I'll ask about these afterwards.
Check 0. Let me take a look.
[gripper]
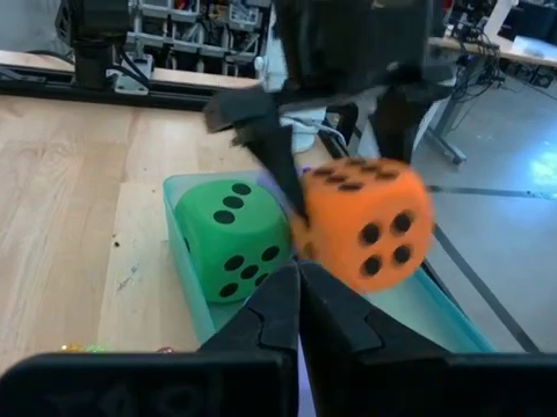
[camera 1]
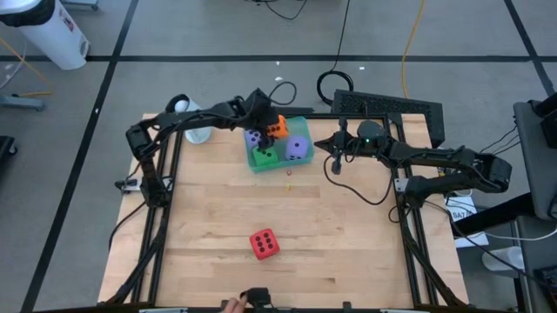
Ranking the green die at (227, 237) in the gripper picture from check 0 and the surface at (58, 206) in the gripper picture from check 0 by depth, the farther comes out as the surface at (58, 206) in the gripper picture from check 0.
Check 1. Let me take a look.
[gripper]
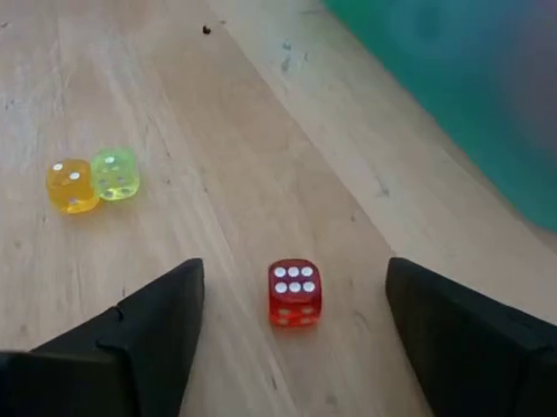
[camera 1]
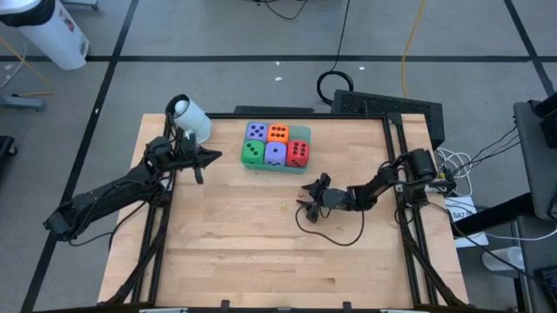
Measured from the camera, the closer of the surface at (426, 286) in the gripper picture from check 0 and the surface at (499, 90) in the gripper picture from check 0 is the surface at (426, 286) in the gripper picture from check 0.
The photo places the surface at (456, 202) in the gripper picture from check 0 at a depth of 226.0 centimeters.
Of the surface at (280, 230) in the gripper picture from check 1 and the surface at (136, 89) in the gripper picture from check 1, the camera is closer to the surface at (280, 230) in the gripper picture from check 1.
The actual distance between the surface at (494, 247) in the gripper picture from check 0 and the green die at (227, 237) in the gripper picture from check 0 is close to 203.6 centimeters.
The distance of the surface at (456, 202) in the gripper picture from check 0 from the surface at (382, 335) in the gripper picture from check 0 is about 242.3 centimeters.
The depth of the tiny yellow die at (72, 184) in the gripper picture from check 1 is 11.5 centimeters.
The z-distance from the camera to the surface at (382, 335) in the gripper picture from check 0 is 6.4 centimeters.
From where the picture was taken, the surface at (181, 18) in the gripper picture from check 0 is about 211.8 centimeters away.
